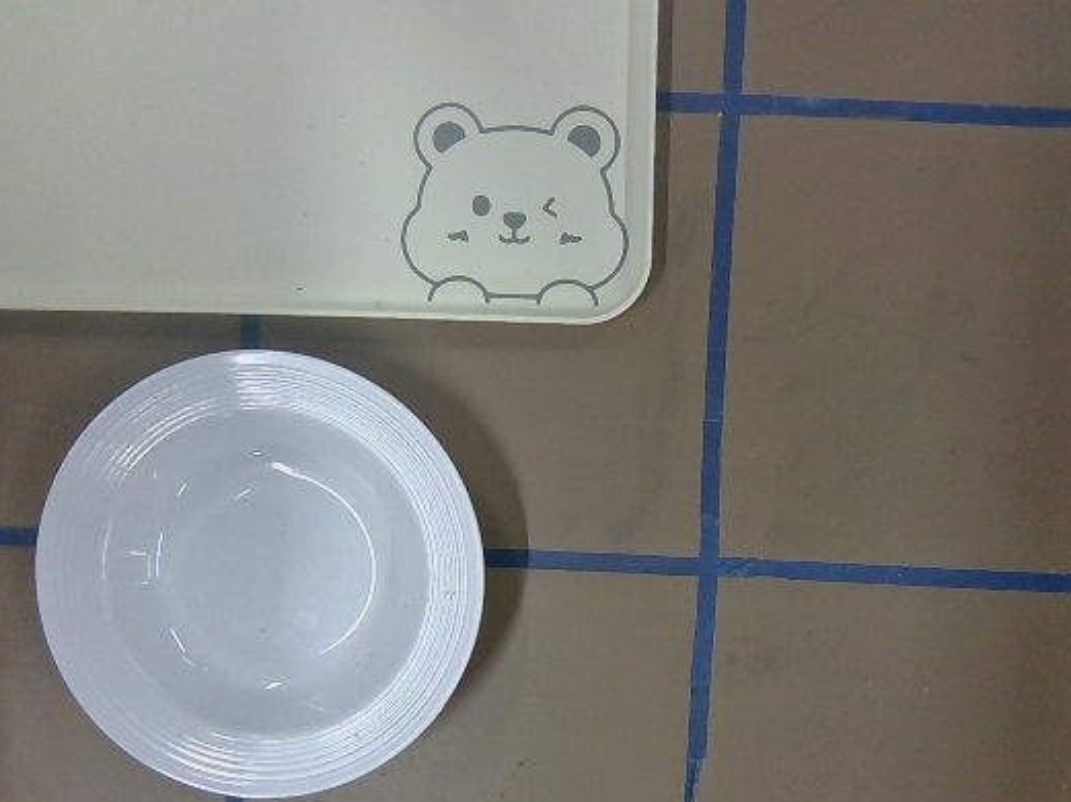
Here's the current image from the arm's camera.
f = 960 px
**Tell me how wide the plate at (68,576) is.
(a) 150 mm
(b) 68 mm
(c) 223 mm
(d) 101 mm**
c

